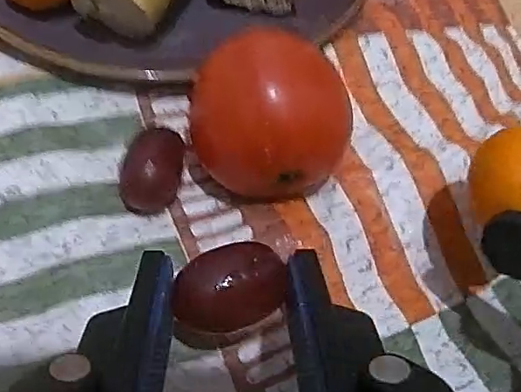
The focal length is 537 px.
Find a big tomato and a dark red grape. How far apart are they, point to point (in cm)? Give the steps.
Big tomato: pixel (269, 112), depth ≈ 14.0 cm
Dark red grape: pixel (229, 285), depth ≈ 12.3 cm
Gap in the image plane ≈ 4.2 cm
Depth gap = 14.0 - 12.3 = 1.7 cm
Distance = sqrt(gap in the image plane^2 + depth gap^2) = sqrt(4.2^2 + 1.7^2) = 4.5 cm
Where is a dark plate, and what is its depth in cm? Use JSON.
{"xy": [56, 34], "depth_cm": 18.4}
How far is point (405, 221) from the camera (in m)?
0.16
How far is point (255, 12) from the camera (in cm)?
21.1
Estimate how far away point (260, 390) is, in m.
0.13
